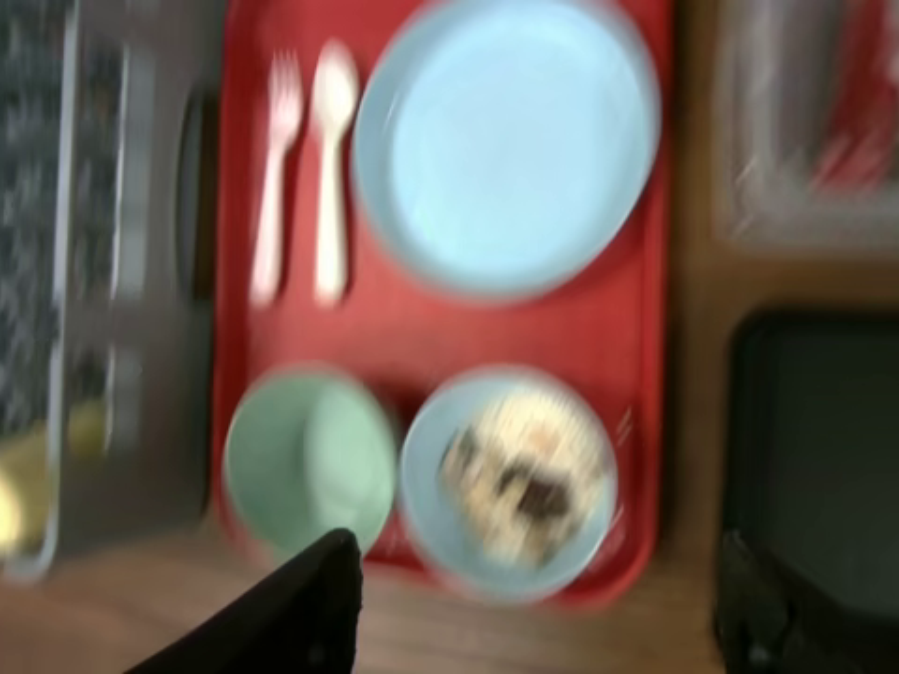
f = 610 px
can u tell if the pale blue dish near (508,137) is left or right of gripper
For the pale blue dish near (508,137), it's left.
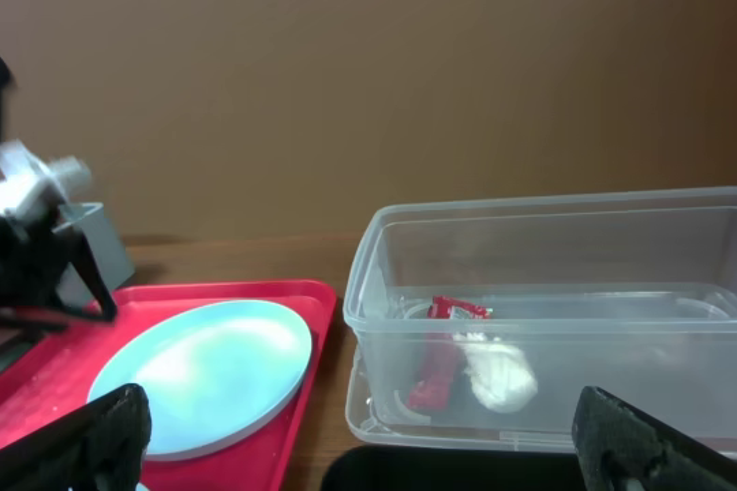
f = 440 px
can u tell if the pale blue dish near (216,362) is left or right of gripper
For the pale blue dish near (216,362), it's left.
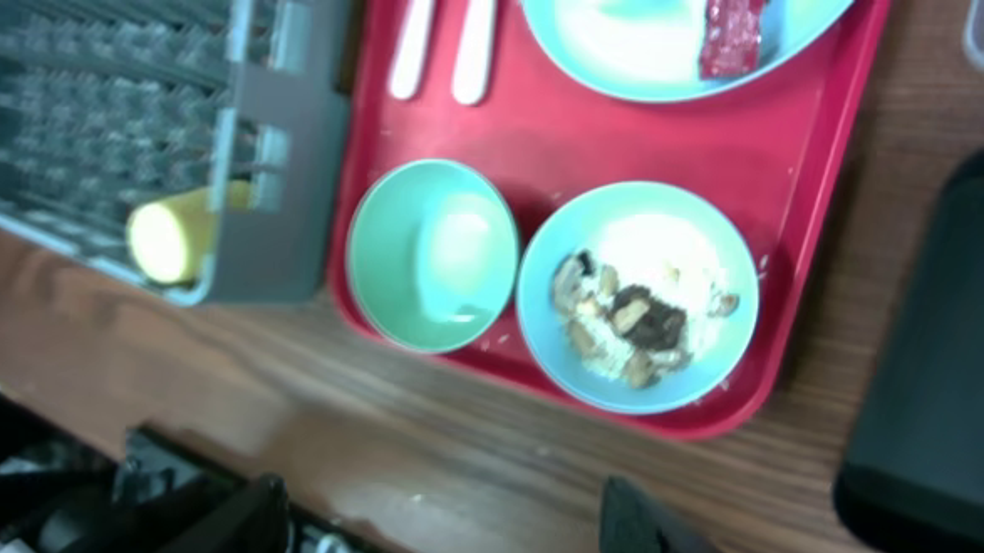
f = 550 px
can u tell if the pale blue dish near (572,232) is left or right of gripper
For the pale blue dish near (572,232), it's right.
